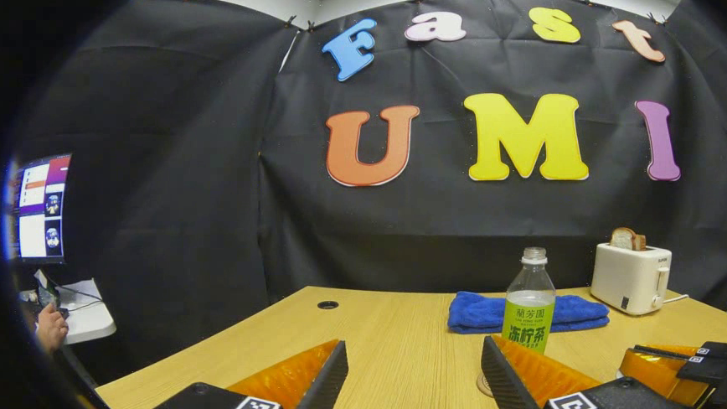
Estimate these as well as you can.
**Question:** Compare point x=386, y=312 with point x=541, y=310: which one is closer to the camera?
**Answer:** point x=541, y=310

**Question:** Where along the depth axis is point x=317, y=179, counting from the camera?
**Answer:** about 79.0cm

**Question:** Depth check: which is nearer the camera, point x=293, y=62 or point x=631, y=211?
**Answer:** point x=631, y=211

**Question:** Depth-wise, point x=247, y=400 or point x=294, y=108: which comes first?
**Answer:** point x=247, y=400

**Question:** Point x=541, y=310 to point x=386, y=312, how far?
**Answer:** about 35.9cm

